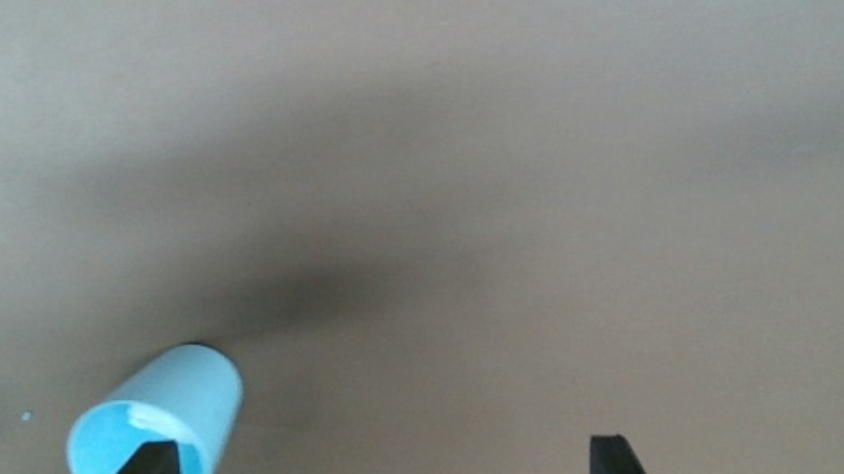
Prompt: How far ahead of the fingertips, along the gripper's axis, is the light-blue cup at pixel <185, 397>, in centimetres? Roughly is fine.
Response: 21 cm

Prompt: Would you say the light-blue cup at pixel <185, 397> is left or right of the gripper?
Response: left

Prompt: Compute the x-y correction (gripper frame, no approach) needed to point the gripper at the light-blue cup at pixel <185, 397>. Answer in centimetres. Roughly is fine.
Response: left by 12 cm / down by 8 cm

